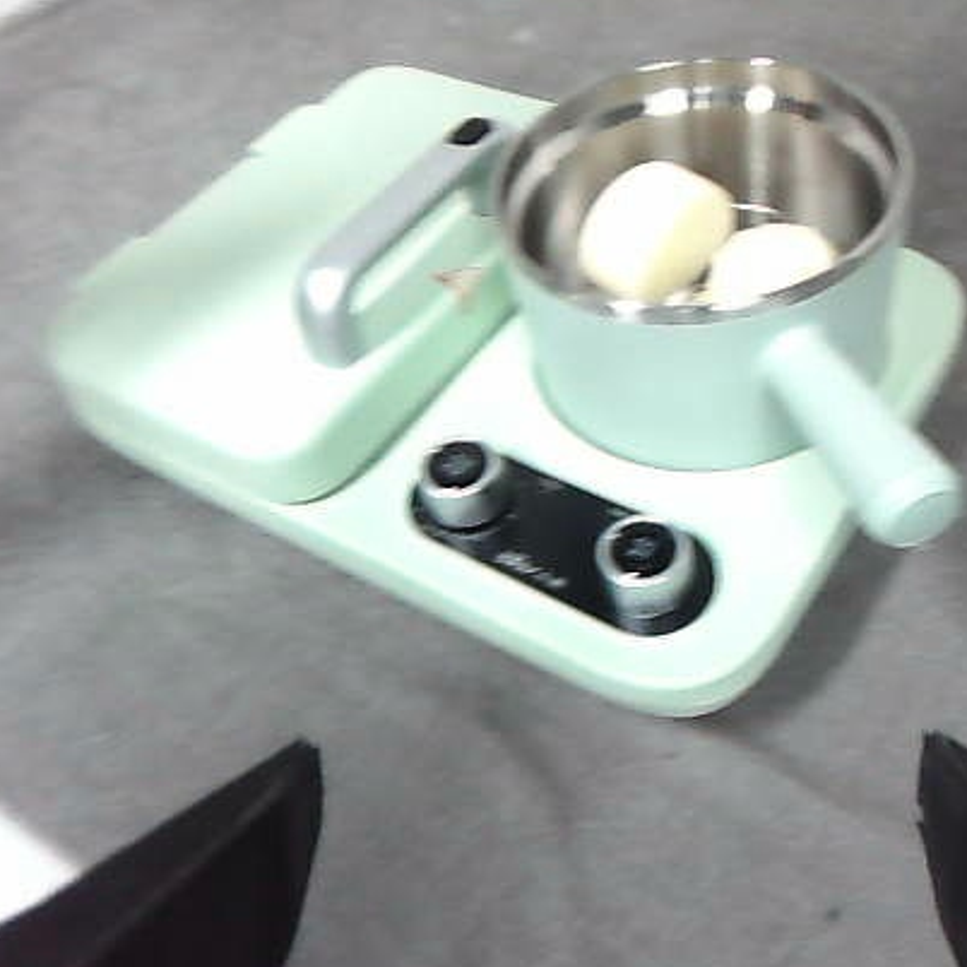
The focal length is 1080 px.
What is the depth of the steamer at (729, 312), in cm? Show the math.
True span ~ 13.2 cm
Edge pixels: (534, 341), (888, 290)
Span in the image = sqrt((888 - 534)**2 + (341 - 290)**2) = 358 px
Distance from the camera = focal length * true span / span in the image = 1080 * 13.2 / 358 = 39.8 cm
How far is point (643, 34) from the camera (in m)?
0.748
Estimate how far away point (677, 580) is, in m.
0.383
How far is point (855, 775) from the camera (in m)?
0.402
